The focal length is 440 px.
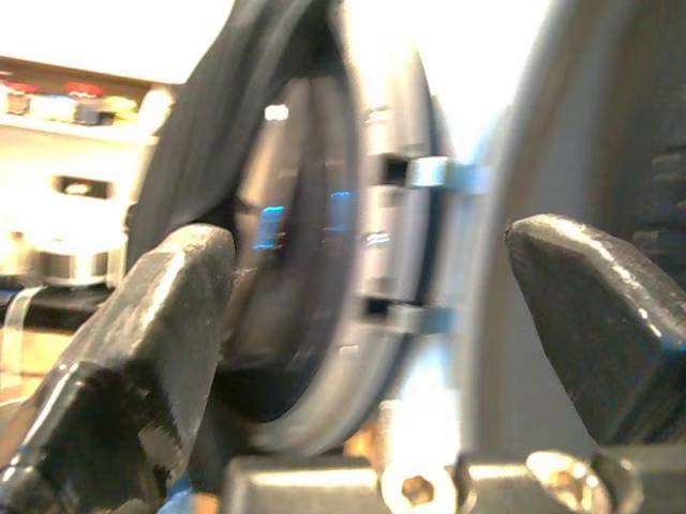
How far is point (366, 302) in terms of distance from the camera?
270mm

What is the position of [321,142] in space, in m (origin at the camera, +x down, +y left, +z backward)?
(-0.073, 0.015, -0.290)

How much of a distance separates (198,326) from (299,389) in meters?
0.25

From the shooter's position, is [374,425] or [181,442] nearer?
[181,442]

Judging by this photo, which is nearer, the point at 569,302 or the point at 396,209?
the point at 569,302

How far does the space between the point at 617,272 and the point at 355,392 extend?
22.8 cm

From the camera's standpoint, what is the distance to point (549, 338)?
0.290 feet

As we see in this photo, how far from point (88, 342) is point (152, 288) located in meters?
0.01

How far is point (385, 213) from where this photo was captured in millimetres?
258

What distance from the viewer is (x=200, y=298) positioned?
76 millimetres

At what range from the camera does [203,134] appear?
11.92 inches

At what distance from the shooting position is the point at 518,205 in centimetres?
22.9

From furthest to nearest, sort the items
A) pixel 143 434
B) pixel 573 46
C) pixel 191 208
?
pixel 191 208
pixel 573 46
pixel 143 434

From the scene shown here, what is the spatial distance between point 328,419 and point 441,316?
4.18 inches

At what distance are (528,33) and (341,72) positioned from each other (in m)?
0.12

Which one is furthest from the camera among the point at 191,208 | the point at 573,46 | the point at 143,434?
the point at 191,208

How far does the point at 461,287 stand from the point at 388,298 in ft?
0.14

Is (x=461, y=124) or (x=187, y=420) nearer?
(x=187, y=420)

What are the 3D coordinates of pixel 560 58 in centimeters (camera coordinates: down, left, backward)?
(-9.4, -10.5, -20.9)

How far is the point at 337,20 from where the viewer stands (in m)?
0.27

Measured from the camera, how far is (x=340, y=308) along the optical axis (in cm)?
28.5

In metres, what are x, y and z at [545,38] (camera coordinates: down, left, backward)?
(-0.103, -0.097, -0.207)

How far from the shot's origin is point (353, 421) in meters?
0.28
